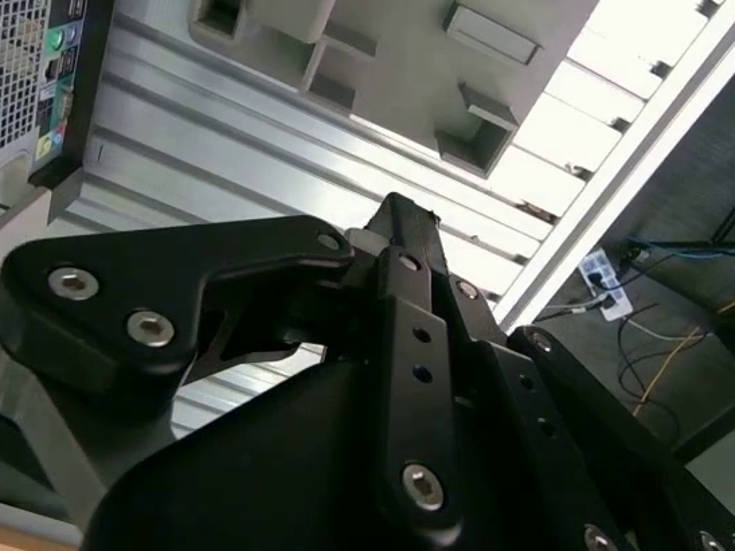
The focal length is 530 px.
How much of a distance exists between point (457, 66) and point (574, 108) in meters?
0.085

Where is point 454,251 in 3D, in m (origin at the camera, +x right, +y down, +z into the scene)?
(0.067, -0.018, 0.411)

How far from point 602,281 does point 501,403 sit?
1.420 m

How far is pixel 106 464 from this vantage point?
2.66 inches

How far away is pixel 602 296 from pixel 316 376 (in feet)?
4.794

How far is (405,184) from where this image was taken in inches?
14.97

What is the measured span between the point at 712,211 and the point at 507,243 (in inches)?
45.24

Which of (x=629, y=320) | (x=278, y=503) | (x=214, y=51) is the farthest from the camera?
(x=629, y=320)

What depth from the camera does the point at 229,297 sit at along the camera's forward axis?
0.097m

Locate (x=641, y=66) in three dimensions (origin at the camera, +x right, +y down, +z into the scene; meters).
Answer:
(0.173, -0.132, 0.328)

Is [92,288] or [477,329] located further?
[477,329]

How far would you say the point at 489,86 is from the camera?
330 mm

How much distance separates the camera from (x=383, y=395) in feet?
0.259

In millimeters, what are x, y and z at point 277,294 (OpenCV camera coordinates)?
(-18, 4, 108)

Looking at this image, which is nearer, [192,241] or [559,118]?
[192,241]

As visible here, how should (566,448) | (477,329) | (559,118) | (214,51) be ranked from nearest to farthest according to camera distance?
(566,448) → (477,329) → (214,51) → (559,118)

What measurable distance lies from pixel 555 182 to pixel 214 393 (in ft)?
1.164

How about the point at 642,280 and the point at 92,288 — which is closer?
the point at 92,288

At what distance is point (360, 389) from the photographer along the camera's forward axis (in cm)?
8.8

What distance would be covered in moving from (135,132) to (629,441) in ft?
1.187

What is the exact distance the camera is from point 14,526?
0.903m

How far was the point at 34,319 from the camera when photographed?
0.069 metres

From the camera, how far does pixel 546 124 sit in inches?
13.80
